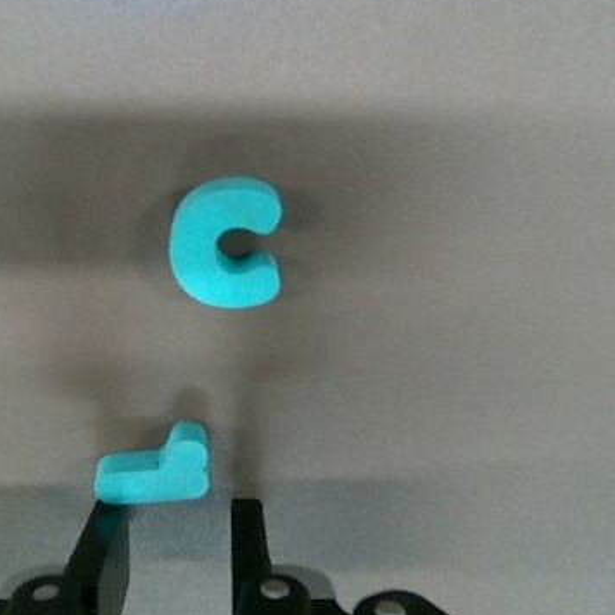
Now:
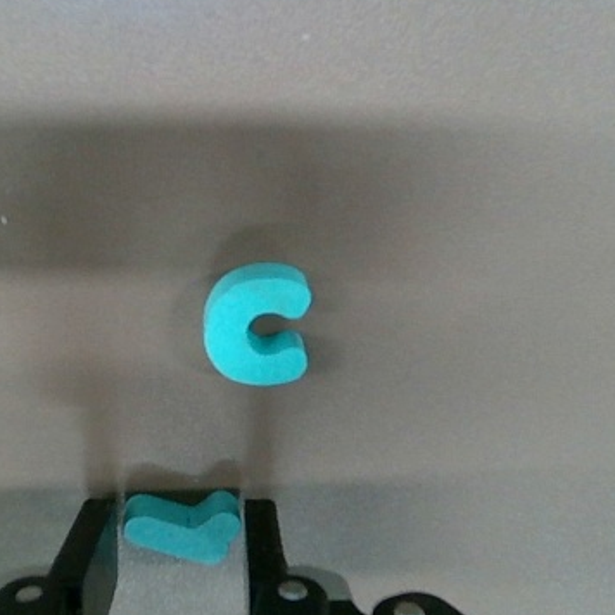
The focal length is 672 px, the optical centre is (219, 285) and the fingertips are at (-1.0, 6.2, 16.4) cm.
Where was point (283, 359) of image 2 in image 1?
[255, 278]
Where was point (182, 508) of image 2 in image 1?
[151, 454]
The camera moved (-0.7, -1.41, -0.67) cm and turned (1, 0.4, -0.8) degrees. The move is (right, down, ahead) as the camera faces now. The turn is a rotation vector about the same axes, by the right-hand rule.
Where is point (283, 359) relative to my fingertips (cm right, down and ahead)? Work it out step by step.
Match in image 1: (255, 278)
Lens distortion: small
With the camera's turn undone = (255, 278) rotated by (-1, -0.4, 0.8) degrees = (250, 290)
Disparity in y = 290 - 359 = -69 px
Pixels from centre = 290 - 285 = 5 px
Depth = (focal length × move down - pixels from centre × move ahead) / disparity = (672 × (-1.41) - 5 × (-0.67)) / (-69) = (-947.52 - (-3.35)) / (-69) = -944.17 / (-69) = 13.7 cm
Right of the camera = (x - centre x) × depth / focal length = (283 - 219) × 13.7 / 672 = 1.3 cm
Down from the camera = (y - centre y) × depth / focal length = (359 - 285) × 13.7 / 672 = 1.5 cm
Offset = (right, down, depth) - fingertips = (1.3, 1.5, 13.7) - (-1.0, 6.2, 16.4) = (2.3, -4.7, -2.7) cm
If I closed now, would that point be between the fingertips? no
